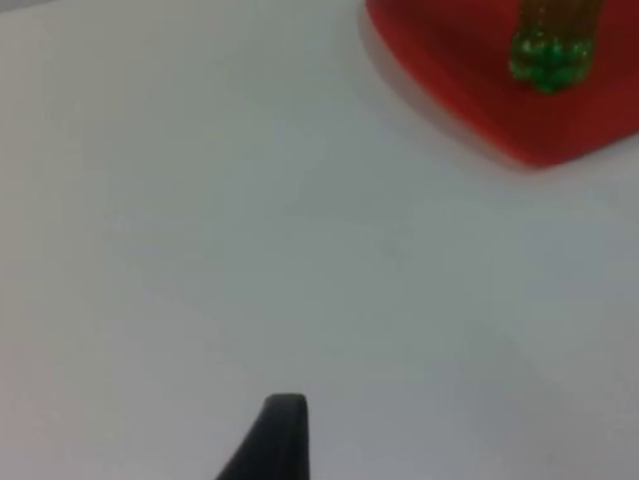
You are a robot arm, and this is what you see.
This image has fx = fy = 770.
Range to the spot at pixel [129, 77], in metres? 0.634 m
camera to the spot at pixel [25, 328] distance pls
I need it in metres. 0.476 m
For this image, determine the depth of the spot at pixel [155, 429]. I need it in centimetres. 42.8 cm
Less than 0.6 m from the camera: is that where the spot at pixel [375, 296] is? yes
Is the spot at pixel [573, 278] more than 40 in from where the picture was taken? no
